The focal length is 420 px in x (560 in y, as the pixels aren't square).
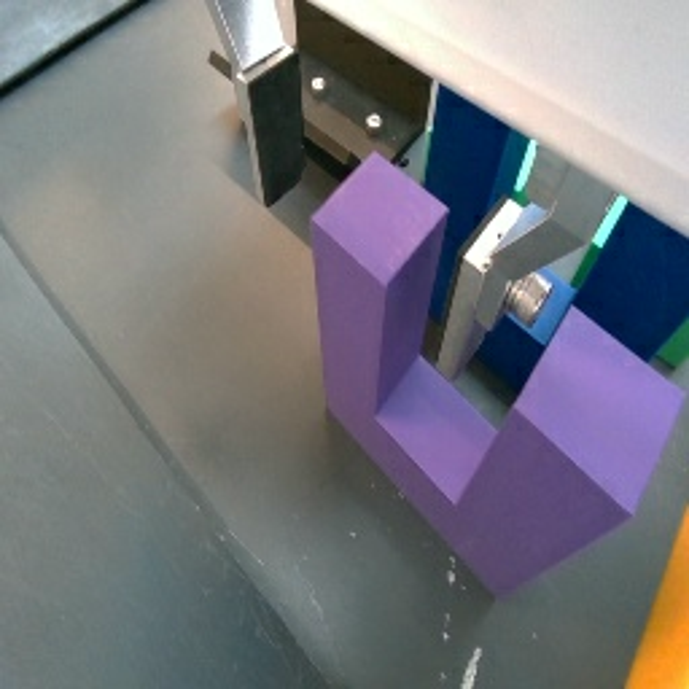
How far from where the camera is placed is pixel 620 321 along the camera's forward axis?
0.489ft

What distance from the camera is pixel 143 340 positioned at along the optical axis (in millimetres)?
232

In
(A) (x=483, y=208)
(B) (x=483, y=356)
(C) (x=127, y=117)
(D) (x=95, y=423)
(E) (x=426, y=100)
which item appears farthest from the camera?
(C) (x=127, y=117)

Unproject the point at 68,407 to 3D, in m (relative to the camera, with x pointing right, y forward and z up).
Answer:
(-0.120, 0.187, -0.021)

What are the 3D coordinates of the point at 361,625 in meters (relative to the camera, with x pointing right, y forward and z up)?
(0.010, 0.173, -0.088)

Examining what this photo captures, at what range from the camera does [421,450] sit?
0.542ft

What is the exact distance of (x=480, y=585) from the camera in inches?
7.00

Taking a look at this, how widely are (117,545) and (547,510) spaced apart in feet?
0.48

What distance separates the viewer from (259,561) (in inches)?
7.27

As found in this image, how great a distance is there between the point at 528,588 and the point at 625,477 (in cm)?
10.1

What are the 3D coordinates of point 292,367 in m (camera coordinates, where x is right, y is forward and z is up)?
(-0.024, 0.222, -0.009)

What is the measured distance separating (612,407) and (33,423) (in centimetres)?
20.5

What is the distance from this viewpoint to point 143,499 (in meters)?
0.17

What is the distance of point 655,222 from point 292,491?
0.518 feet

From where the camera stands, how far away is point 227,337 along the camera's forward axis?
0.757 ft

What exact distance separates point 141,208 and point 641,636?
31.2 cm

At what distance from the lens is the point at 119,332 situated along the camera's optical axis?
9.24 inches

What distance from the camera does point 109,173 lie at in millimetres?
287

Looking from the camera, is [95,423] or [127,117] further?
[127,117]

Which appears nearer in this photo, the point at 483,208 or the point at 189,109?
the point at 483,208

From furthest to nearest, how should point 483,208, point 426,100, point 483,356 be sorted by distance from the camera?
point 426,100
point 483,356
point 483,208

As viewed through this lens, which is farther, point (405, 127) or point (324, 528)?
point (405, 127)

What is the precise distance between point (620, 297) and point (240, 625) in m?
0.16
